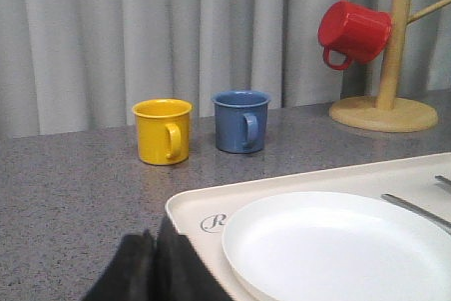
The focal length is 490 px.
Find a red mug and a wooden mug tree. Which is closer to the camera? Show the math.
Red mug: at (353, 32), depth ≈ 68.1 cm
Wooden mug tree: at (384, 112), depth ≈ 75.8 cm
Depths: 68.1 < 75.8
Closer to the camera: red mug
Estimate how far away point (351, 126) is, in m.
0.745
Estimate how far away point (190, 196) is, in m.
0.527
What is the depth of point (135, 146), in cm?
70.6
